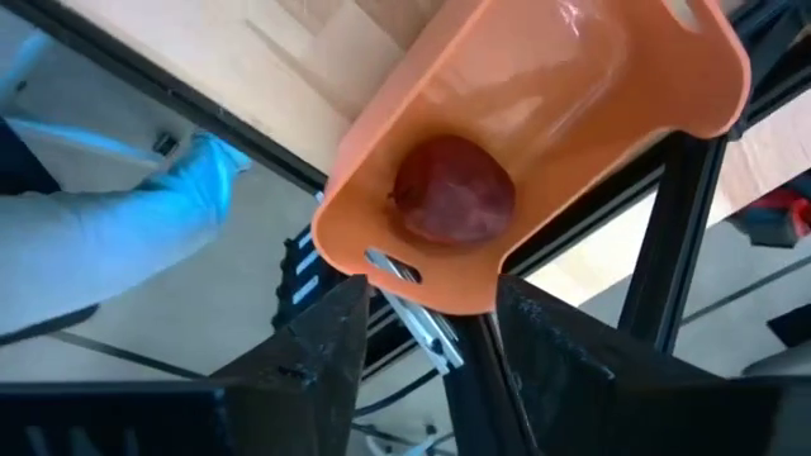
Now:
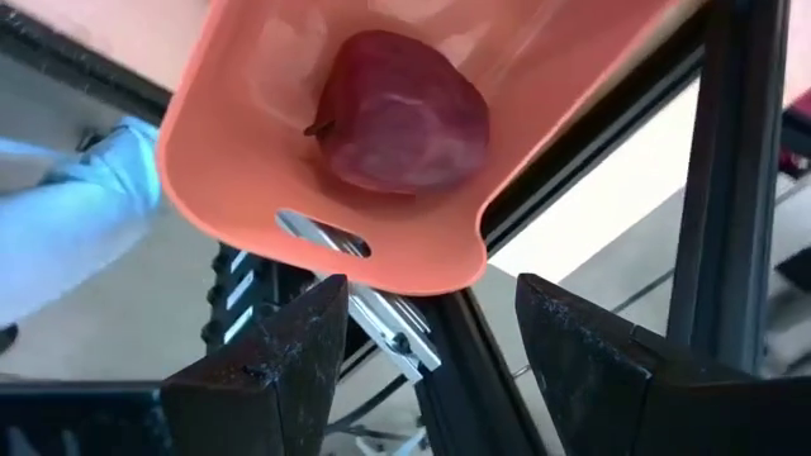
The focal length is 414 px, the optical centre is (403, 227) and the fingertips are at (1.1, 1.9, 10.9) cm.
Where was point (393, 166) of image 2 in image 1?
[445, 227]
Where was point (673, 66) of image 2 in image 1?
[648, 173]
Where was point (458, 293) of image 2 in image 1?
[480, 316]
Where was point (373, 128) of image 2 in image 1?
[435, 202]
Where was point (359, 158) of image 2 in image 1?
[424, 220]
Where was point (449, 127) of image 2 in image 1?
[484, 205]
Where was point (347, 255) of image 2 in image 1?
[407, 281]
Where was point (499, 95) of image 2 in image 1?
[524, 178]
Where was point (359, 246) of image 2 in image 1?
[415, 275]
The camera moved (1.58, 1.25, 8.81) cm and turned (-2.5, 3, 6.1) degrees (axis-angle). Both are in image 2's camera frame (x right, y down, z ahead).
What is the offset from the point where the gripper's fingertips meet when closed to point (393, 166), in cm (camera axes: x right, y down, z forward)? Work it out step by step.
Same point in image 1: (445, 227)
Lens distortion: small
Corrected for the turn = (445, 227) rotated by (2.5, -3, -6.1) degrees = (422, 206)
Disparity in y = 206 - 166 = 40 px
Pixels from centre = 206 - 227 = -21 px
Depth = (focal length * move down - pixels from centre * move ahead) / disparity = (414 * 1.25 - (-21) * 8.81) / 40 = (517.5 - (-185.01)) / 40 = 702.51 / 40 = 17.6 cm
Right of the camera = (x - centre x) * depth / focal length = (393 - 403) * 17.6 / 414 = -0.4 cm
Down from the camera = (y - centre y) * depth / focal length = (166 - 227) * 17.6 / 414 = -2.6 cm
Offset = (right, down, depth) - fingertips = (-0.4, -2.6, 17.6) - (1.1, 1.9, 10.9) = (-1.5, -4.5, 6.7) cm
Between the fingers? no
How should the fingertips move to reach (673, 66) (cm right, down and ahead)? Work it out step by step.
Same point in image 1: (648, 173)
Lens distortion: small
Corrected for the turn = (648, 173) rotated by (2.5, -3, -6.1) degrees = (614, 132)
Disparity in y = 132 - 66 = 66 px
Pixels from centre = 132 - 227 = -95 px
Depth = (focal length * move down - pixels from centre * move ahead) / disparity = (414 * 1.25 - (-95) * 8.81) / 66 = (517.5 - (-836.95)) / 66 = 1354.45 / 66 = 20.5 cm
Right of the camera ≈ 13.5 cm
Down from the camera ≈ -8.1 cm
Offset = (right, down, depth) - fingertips = (13.5, -8.1, 20.5) - (1.1, 1.9, 10.9) = (12.4, -10.0, 9.6) cm
Between the fingers? no
